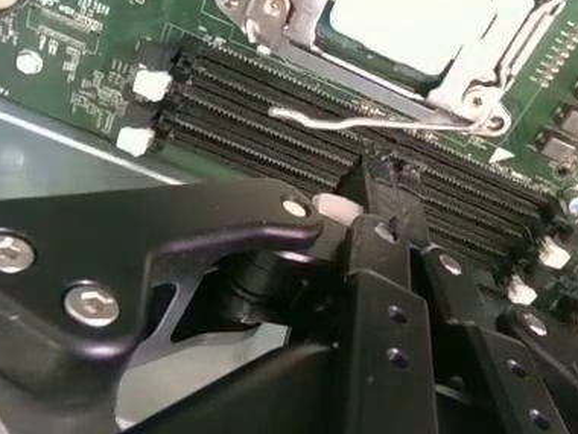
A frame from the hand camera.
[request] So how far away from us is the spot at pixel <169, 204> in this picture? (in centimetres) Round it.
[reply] about 9 cm
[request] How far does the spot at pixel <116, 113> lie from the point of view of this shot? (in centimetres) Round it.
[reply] about 21 cm
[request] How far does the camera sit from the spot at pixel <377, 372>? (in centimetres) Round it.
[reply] about 8 cm
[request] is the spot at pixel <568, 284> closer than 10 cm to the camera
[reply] nope
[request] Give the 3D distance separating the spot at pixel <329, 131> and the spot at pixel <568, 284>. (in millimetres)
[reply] about 116 mm
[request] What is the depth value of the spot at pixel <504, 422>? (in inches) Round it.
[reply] about 3 in
